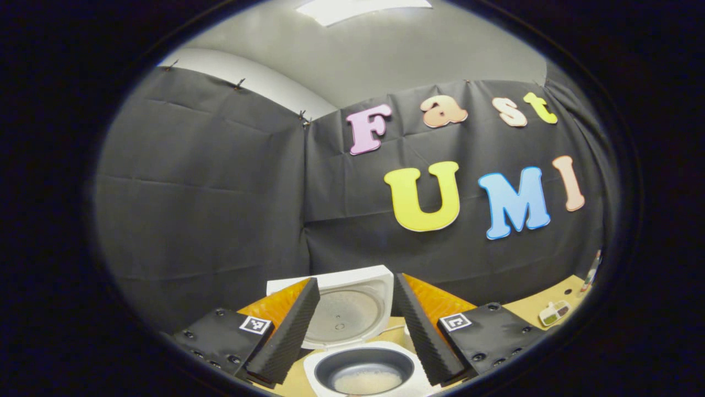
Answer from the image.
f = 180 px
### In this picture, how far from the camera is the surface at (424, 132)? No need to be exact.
Depth: 82 cm.

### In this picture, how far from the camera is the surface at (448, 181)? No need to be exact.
Depth: 72 cm.

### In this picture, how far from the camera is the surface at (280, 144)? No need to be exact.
Depth: 106 cm.

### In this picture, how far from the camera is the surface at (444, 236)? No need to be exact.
Depth: 71 cm.

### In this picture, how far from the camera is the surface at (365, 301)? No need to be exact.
Depth: 34 cm.

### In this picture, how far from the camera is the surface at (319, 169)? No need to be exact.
Depth: 115 cm.

